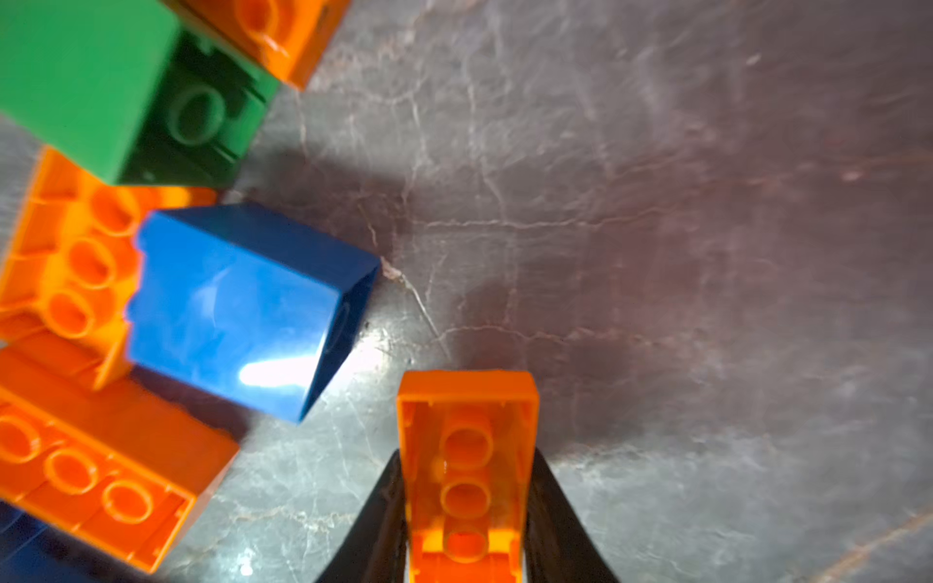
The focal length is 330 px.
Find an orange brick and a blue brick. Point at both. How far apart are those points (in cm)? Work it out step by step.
Orange brick: at (481, 484), depth ≈ 7.9 cm
Blue brick: at (244, 312), depth ≈ 6.6 cm
Difference in the image plane ≈ 6.3 cm
Depth difference = 7.9 - 6.6 = 1.3 cm
Straight-line distance = √(difference in the image plane² + depth difference²) = √(6.3² + 1.3²) = 6.4 cm
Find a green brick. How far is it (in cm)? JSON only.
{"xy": [124, 86], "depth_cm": 5.7}
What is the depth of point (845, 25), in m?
0.079
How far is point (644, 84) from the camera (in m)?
0.083
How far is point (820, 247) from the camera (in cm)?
9.2
